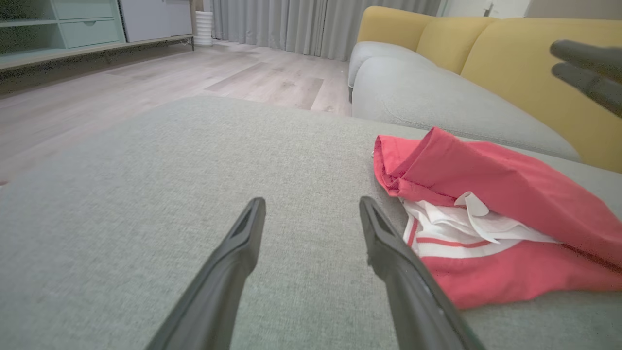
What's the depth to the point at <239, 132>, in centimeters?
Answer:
31.1
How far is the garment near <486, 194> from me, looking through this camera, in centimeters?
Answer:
19.2
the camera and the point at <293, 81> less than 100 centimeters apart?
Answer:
no
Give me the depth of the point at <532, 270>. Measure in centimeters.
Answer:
16.8
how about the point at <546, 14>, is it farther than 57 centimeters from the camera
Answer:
yes
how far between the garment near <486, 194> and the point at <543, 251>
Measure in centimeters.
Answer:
6.0
